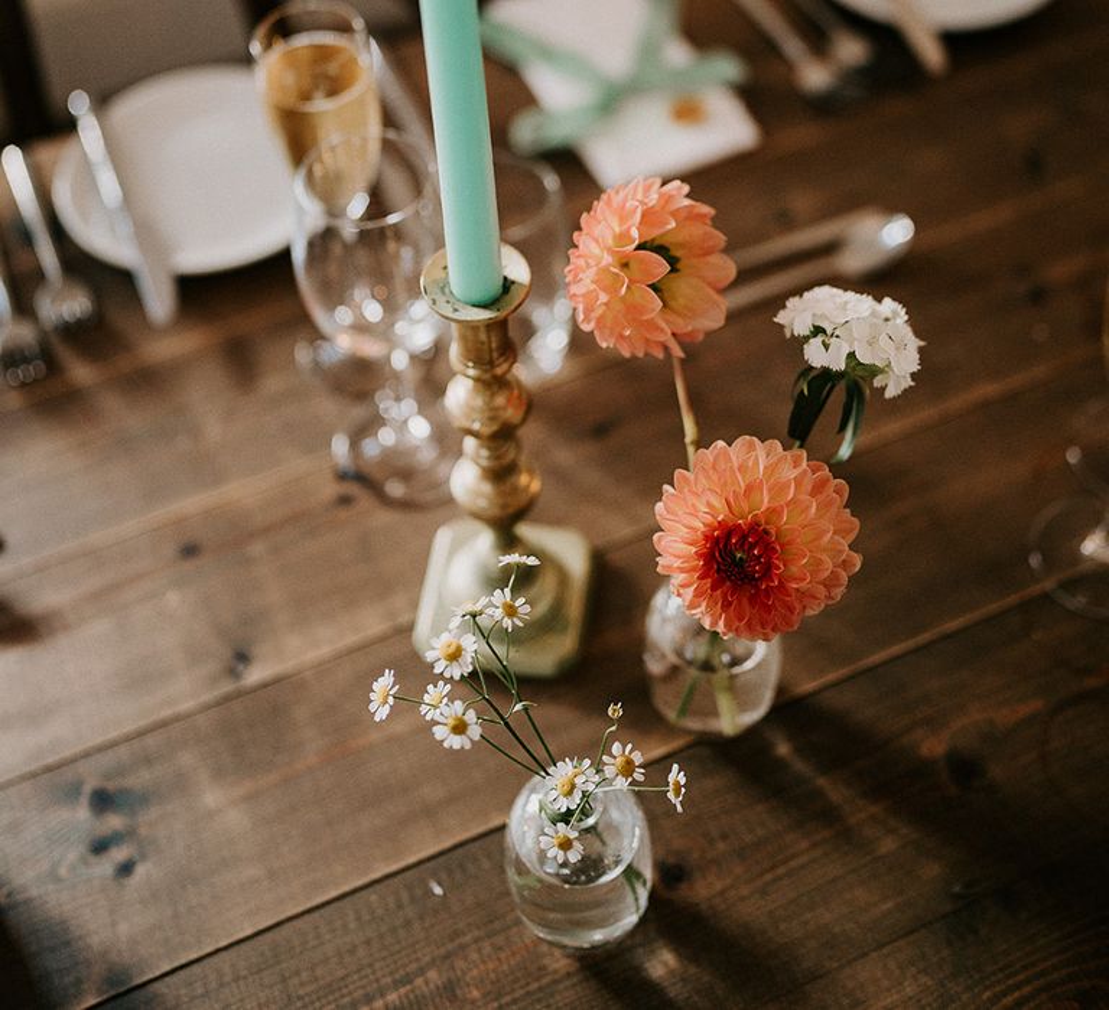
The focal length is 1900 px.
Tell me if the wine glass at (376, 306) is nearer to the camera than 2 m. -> yes
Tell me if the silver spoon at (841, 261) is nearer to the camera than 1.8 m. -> yes
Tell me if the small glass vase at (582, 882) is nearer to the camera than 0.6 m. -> no
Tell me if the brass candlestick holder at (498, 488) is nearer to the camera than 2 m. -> yes
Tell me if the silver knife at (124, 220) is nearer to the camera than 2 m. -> yes
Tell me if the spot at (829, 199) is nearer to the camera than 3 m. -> yes
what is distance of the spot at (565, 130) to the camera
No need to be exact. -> 1.11 m
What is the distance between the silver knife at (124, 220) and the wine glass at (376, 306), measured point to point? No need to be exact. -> 0.20 m
